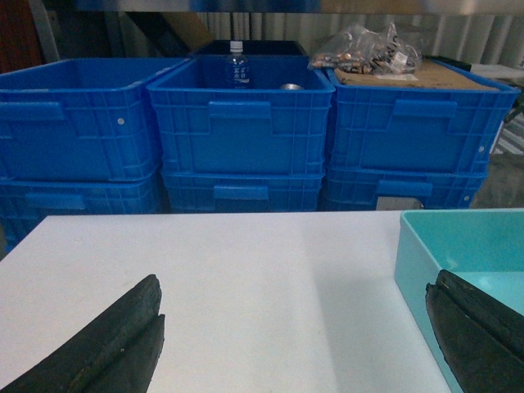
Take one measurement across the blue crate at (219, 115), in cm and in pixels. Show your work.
Physical span ≈ 29.0 cm
Opposite edges: (157, 115), (327, 115)
Apparent span = 327 − 157 = 170 px
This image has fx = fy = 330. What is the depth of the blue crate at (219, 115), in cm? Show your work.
Depth = focal length × physical span / apparent span = 330 × 29.0 / 170 = 56.3 cm
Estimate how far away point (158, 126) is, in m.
0.61
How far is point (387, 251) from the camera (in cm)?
50.8
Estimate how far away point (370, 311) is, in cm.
40.6
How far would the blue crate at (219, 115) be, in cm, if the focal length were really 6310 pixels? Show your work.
Depth = focal length × physical span / apparent span = 6310 × 29.0 / 170 = 1076.4 cm
